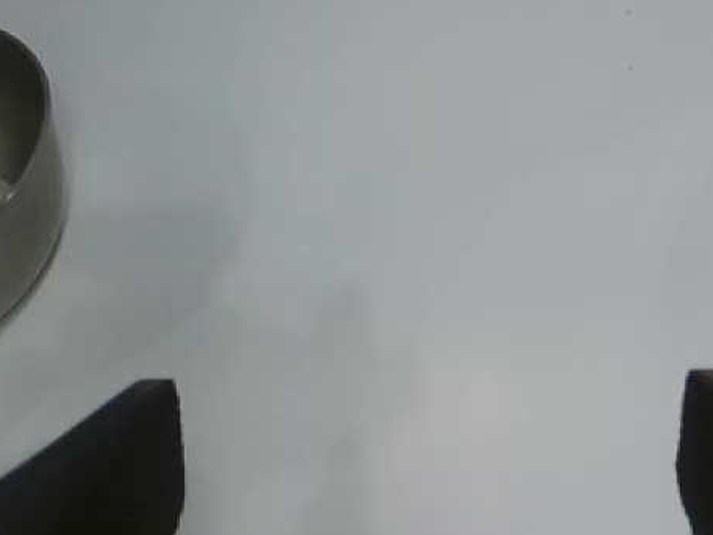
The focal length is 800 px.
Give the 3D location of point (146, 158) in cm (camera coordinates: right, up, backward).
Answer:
(-12.1, 6.3, -47.3)

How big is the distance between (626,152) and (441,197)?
113 millimetres

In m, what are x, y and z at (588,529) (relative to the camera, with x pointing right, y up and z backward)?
(0.094, -0.106, -0.326)

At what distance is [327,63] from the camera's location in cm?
52.1

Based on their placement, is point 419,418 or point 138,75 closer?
point 419,418

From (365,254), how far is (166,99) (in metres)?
0.18

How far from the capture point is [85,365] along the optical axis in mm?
389

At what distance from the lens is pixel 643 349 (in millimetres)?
375

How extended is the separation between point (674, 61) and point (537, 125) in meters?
0.11

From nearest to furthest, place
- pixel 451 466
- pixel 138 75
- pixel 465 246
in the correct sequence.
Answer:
pixel 451 466 → pixel 465 246 → pixel 138 75

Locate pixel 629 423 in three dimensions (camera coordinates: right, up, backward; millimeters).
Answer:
(121, -69, -353)

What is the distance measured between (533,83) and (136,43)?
26.5 centimetres

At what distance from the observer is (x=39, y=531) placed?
0.08m

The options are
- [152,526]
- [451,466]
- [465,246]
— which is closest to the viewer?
[152,526]

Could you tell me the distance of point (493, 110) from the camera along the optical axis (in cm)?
48.4

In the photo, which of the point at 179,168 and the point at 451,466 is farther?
the point at 179,168

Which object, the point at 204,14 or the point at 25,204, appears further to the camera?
the point at 204,14

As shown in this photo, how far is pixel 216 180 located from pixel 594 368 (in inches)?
9.10

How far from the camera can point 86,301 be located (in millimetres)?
412

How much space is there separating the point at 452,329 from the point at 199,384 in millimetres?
121

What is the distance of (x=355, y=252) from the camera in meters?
0.42

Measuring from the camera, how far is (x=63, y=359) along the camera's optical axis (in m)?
0.39

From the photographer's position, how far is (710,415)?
10.8 centimetres
